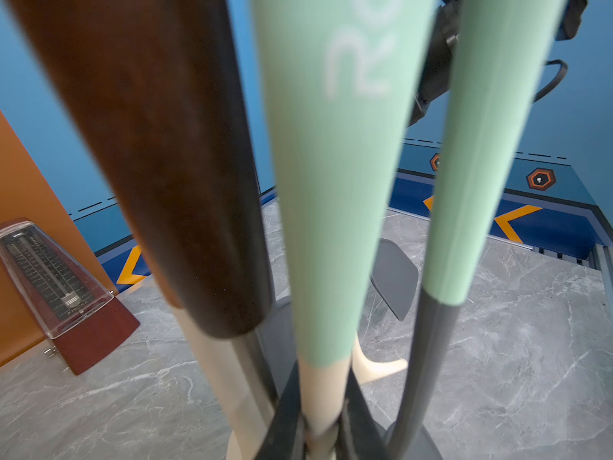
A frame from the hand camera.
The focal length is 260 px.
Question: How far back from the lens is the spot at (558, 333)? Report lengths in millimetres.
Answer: 348 mm

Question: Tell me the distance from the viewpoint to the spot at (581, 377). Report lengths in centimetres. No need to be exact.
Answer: 30 cm

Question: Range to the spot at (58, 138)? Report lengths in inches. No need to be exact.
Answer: 16 in

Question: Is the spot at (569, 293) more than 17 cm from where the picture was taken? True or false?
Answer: true

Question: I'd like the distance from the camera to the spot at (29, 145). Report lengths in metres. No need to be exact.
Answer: 0.40 m

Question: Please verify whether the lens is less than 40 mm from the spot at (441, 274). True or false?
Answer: false

